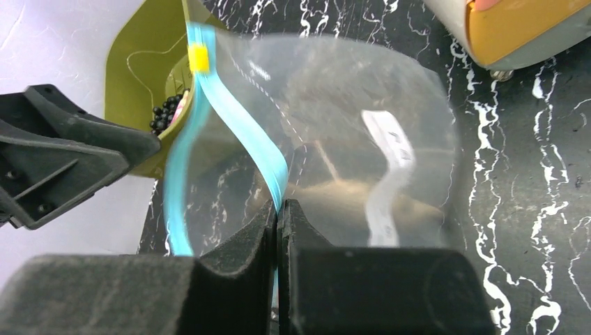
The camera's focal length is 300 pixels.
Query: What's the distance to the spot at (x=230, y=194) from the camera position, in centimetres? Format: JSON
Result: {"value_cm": 59.2}
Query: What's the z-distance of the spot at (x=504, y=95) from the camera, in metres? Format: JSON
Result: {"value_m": 0.362}
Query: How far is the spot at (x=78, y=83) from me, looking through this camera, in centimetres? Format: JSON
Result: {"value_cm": 65.1}
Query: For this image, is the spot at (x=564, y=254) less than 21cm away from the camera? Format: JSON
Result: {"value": false}
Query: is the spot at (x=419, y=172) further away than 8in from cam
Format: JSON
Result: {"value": true}
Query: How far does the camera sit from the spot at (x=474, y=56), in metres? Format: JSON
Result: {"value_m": 0.290}
